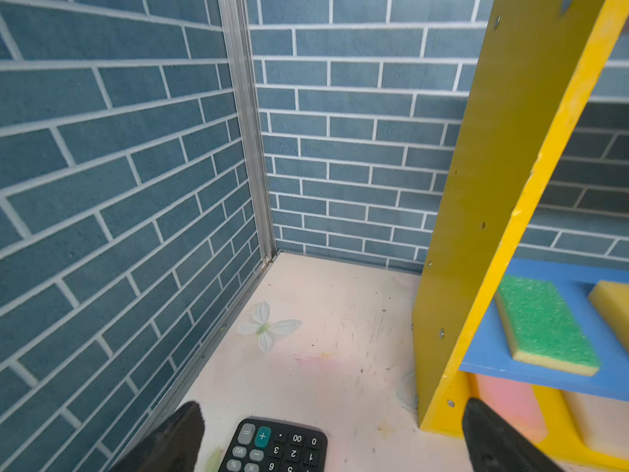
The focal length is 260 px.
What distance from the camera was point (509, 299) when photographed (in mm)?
293

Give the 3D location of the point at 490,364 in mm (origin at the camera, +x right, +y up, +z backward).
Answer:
(179, -122, -249)

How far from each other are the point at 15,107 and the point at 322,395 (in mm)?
436

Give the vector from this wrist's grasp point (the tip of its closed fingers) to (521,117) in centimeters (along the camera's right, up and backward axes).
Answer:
(13.6, 13.3, -8.9)

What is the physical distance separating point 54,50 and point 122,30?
8.3 centimetres

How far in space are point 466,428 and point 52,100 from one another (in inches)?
15.63

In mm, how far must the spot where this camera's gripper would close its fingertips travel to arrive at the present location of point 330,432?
308

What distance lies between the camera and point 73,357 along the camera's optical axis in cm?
30.6

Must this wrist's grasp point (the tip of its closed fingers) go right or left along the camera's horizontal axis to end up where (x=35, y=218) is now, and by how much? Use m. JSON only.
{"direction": "left", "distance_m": 0.266}

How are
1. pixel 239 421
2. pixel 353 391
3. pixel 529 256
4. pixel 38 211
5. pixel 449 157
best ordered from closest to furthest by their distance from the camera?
pixel 38 211
pixel 239 421
pixel 353 391
pixel 449 157
pixel 529 256

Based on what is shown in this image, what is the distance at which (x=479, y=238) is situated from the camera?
21.9 centimetres

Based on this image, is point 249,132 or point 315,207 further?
point 315,207

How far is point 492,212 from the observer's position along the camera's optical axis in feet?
0.664

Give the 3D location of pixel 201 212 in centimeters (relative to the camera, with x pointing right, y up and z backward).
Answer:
(-19.5, 3.5, -47.5)

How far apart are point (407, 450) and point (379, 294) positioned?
0.267 meters

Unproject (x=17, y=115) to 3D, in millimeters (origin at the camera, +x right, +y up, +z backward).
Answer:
(-255, 97, -253)

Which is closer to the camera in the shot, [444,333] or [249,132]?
[444,333]

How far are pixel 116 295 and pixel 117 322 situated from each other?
34 millimetres

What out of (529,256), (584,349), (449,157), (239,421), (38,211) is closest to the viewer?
(584,349)

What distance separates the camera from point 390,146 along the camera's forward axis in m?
0.512

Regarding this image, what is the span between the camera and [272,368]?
41.5cm

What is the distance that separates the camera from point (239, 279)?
615mm

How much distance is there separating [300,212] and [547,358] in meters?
0.513

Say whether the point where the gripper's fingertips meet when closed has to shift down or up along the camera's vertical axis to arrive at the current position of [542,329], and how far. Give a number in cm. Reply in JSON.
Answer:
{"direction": "down", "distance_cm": 3.3}

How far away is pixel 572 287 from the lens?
0.330 meters

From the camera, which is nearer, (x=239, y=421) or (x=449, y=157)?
(x=239, y=421)

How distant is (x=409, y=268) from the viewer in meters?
0.625
